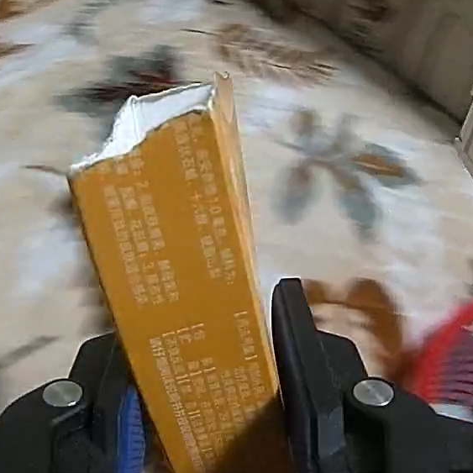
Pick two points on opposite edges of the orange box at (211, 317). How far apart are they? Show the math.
True size ≈ 2.4 cm
Endpoints: (119, 334), (264, 308)
Size in pixels = sqrt((264 - 119)^2 + (334 - 308)^2) = 147 px
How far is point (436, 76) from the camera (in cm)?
53.0
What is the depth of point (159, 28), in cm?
56.2
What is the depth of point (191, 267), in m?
0.077
